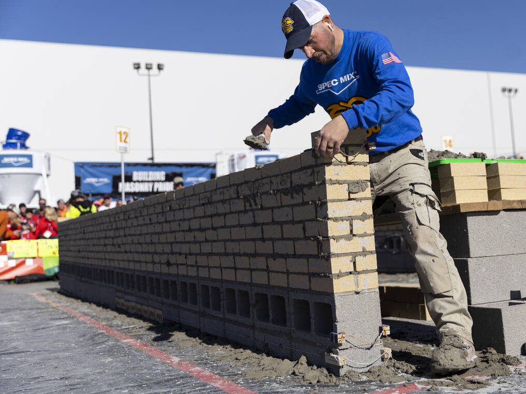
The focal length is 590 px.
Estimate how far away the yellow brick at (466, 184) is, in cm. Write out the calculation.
Edge pixels: (439, 184), (487, 181)
Actual size ≈ 36.1 cm
Size in pixels = √((487 − 439)² + (184 − 181)²) = 48 px
Distance from the camera = focal length × actual size ÷ size in pixels = 590 × 36.1 ÷ 48 = 443.7 cm
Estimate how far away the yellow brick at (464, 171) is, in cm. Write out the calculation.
Edge pixels: (437, 171), (485, 168)
Actual size ≈ 36.6 cm
Size in pixels = √((485 − 437)² + (171 − 168)²) = 48 px
Distance from the camera = focal length × actual size ÷ size in pixels = 590 × 36.6 ÷ 48 = 449.9 cm
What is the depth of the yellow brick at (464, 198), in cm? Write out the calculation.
Edge pixels: (440, 199), (487, 194)
Actual size ≈ 36.0 cm
Size in pixels = √((487 − 440)² + (199 − 194)²) = 47 px
Distance from the camera = focal length × actual size ÷ size in pixels = 590 × 36.0 ÷ 47 = 451.9 cm
